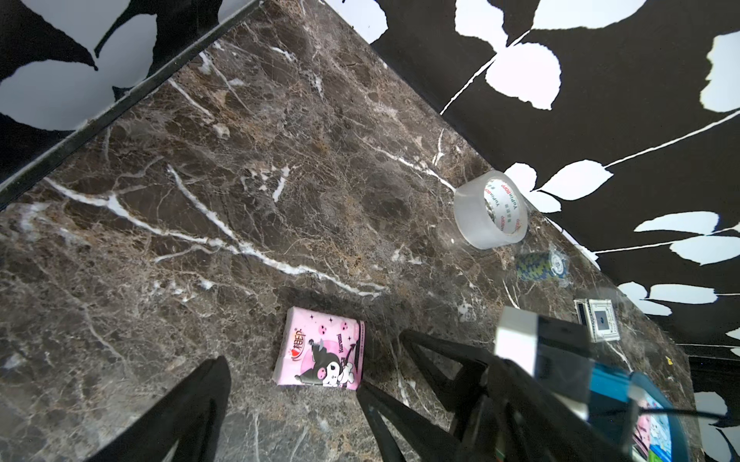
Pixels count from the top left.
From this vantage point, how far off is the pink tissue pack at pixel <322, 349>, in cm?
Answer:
21.2cm
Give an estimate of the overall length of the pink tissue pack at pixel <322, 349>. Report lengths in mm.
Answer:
70mm
